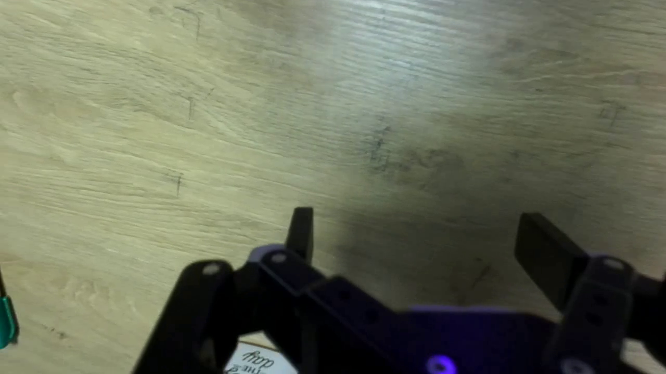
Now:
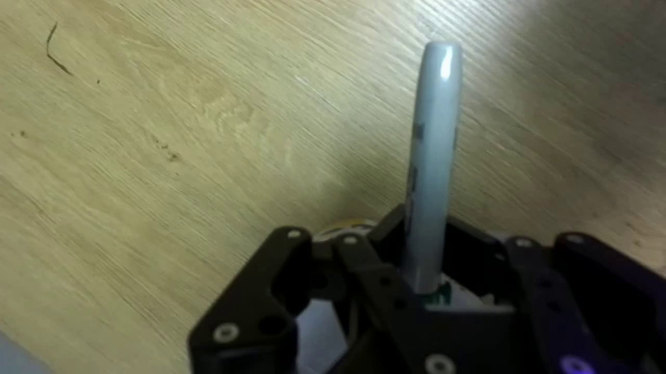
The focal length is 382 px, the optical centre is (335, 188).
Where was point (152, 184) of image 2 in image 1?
[59, 358]
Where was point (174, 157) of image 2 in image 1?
[61, 335]
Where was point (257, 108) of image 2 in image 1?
[95, 281]
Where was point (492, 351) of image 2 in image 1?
on the gripper
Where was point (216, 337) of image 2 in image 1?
on the gripper
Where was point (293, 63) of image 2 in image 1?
[100, 240]
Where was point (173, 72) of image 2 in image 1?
[30, 275]
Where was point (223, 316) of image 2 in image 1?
on the gripper
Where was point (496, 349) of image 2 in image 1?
on the gripper
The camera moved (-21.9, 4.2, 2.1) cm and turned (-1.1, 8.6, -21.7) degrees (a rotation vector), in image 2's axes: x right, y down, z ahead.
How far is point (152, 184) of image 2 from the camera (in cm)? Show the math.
Match in image 1: (59, 358)
Lens distortion: small
With the camera's turn undone = (59, 358) rotated by (1.1, -8.6, 21.7) degrees = (-88, 232)
Disparity in x = -88 − 152 = -240 px
Pixels from centre = -88 − 335 = -423 px
Depth = (focal length × move right − pixels from centre × move ahead) / disparity = (382 × (-21.9) − (-423) × 2.1) / (-240) = (-8365.8 − (-888.3)) / (-240) = -7477.5 / (-240) = 31.2 cm
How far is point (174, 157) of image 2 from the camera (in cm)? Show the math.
Match in image 1: (61, 335)
Lens distortion: small
With the camera's turn undone = (61, 335) rotated by (1.1, -8.6, 21.7) degrees = (-75, 209)
Disparity in x = -75 − 174 = -249 px
Pixels from centre = -75 − 335 = -410 px
Depth = (focal length × move right − pixels from centre × move ahead) / disparity = (382 × (-21.9) − (-410) × 2.1) / (-249) = (-8365.8 − (-861)) / (-249) = -7504.8 / (-249) = 30.1 cm
